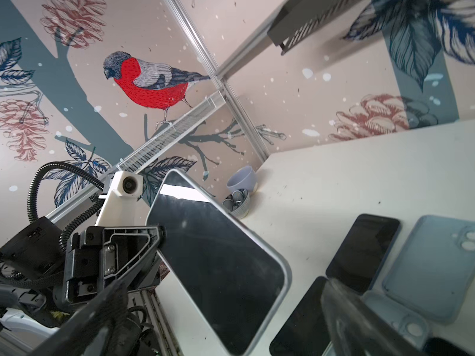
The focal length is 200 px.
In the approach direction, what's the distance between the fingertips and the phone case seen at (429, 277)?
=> 12.0 centimetres forward.
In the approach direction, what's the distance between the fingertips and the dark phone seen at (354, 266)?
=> 17.3 centimetres forward.
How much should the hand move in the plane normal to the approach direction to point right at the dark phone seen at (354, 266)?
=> The sideways and vertical offset from the gripper's axis to the dark phone seen at (354, 266) is 22.0 centimetres right and 19.4 centimetres down.
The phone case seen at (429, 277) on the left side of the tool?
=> No
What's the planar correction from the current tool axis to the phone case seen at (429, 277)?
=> To center the phone case seen at (429, 277) on the tool axis, the gripper moves 28.1 centimetres right and 15.3 centimetres down.
